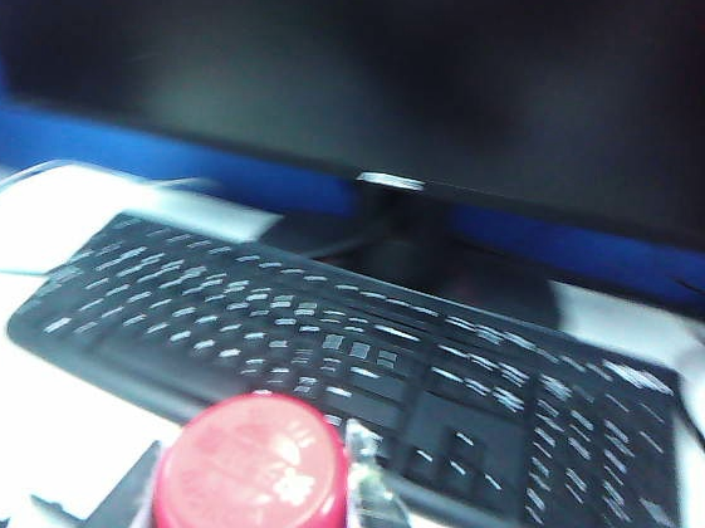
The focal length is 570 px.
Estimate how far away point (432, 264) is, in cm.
43.3
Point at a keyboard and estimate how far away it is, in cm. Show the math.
Location: (508, 421)
Edge pixels: (36, 291), (675, 479)
Size in pixels = √((675 − 36)² + (479 − 291)²) = 666 px
Physical size ≈ 43.1 cm
Depth = focal length × physical size ÷ size in pixels = 570 × 43.1 ÷ 666 = 36.9 cm
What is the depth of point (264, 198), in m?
0.57
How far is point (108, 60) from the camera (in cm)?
38.3
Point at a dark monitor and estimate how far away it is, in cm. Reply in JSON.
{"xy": [517, 68], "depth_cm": 28.9}
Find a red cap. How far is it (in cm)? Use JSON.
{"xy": [259, 462], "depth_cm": 8.6}
